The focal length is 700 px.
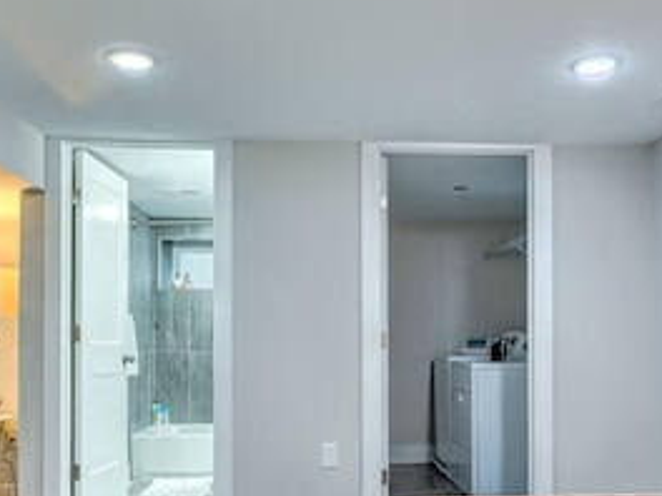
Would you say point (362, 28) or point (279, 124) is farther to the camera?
point (279, 124)

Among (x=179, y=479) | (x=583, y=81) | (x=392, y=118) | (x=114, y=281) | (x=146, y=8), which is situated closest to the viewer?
(x=146, y=8)

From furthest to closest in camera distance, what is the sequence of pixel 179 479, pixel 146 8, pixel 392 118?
pixel 179 479 → pixel 392 118 → pixel 146 8

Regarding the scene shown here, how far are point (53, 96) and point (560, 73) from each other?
222cm

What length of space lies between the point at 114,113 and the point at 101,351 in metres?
1.52

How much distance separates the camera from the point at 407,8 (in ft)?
7.97

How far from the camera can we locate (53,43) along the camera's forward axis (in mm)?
2745

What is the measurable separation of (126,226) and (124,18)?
2611 mm

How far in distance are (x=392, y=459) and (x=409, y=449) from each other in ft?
0.63

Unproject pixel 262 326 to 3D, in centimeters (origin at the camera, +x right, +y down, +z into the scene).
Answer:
(-38, 45, 386)

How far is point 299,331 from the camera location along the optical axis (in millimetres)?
3867

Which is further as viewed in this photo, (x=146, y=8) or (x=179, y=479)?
(x=179, y=479)

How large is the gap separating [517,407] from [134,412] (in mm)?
3284

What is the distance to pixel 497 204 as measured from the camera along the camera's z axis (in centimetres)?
587

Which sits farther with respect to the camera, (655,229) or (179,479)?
(179,479)

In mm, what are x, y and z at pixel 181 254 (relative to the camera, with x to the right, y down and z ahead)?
(-1379, 92, 6619)

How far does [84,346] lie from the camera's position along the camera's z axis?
157 inches

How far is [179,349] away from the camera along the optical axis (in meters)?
6.48

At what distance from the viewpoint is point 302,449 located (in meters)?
3.77

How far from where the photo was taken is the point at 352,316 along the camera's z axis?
12.7 ft

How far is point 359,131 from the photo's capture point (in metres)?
3.83

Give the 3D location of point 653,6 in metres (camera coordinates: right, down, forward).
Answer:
(1.07, -0.79, 2.41)

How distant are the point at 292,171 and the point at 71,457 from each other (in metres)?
2.00
